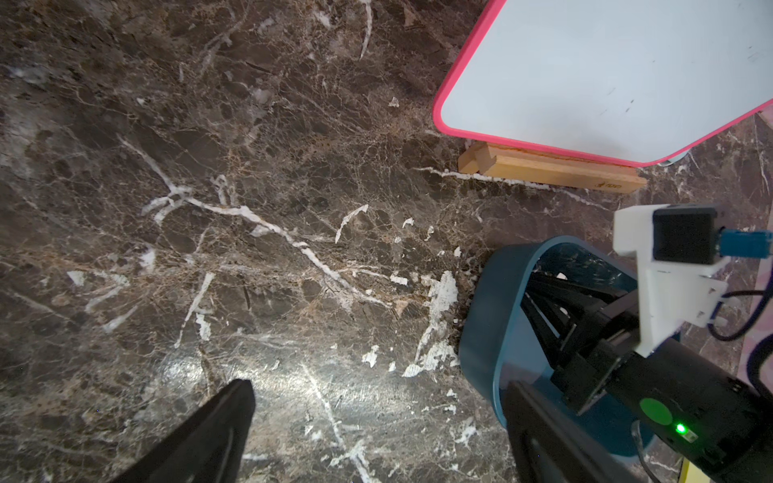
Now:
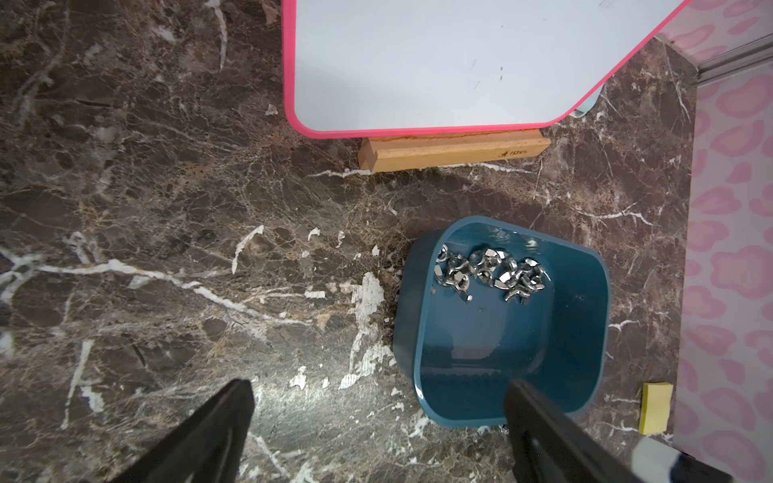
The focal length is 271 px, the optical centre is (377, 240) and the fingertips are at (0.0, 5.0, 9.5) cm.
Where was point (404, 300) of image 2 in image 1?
[476, 305]
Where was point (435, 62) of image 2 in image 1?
[579, 83]
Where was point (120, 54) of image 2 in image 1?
[286, 30]
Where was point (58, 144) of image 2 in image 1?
[224, 96]
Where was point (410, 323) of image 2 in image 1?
[480, 328]
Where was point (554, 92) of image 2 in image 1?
[669, 133]
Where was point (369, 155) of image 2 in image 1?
[485, 159]
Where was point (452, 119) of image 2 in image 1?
[566, 140]
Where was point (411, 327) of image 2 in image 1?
[483, 333]
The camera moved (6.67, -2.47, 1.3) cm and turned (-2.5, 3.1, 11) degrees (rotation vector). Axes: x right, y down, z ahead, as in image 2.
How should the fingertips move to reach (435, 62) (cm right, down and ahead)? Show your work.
Match in image 1: (579, 83)
Lens distortion: small
With the camera's turn undone = (579, 83) rotated by (2.5, -3.1, -11) degrees = (529, 38)
Disparity in x = 529 - 435 = 94 px
Pixels from centre = 529 - 377 = 152 px
Depth = (focal length · move right - pixels from centre · move ahead) / disparity = (271 · 6.67 - 152 · 1.3) / 94 = (1807.57 - 197.6) / 94 = 1609.97 / 94 = 17.1 cm
Right of the camera ≈ 3.6 cm
Down from the camera ≈ -10.6 cm
Offset = (right, down, depth) - fingertips = (3.6, -10.6, 17.1) - (0.0, 5.0, 9.5) = (3.6, -15.6, 7.6) cm
Between the fingers? no
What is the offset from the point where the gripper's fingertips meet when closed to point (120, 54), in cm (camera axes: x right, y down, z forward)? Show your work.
Match in image 1: (286, 30)
Lens distortion: small
With the camera's turn undone = (286, 30) rotated by (2.5, -3.1, -11) degrees = (224, 29)
Disparity in x = 224 - 120 = 104 px
Pixels from centre = 224 - 377 = -153 px
Depth = (focal length · move right - pixels from centre · move ahead) / disparity = (271 · 6.67 - (-153) · 1.3) / 104 = (1807.57 - (-198.9)) / 104 = 2006.47 / 104 = 19.3 cm
Right of the camera ≈ -18.3 cm
Down from the camera ≈ -12.5 cm
Offset = (right, down, depth) - fingertips = (-18.3, -12.5, 19.3) - (0.0, 5.0, 9.5) = (-18.3, -17.5, 9.8) cm
Between the fingers? no
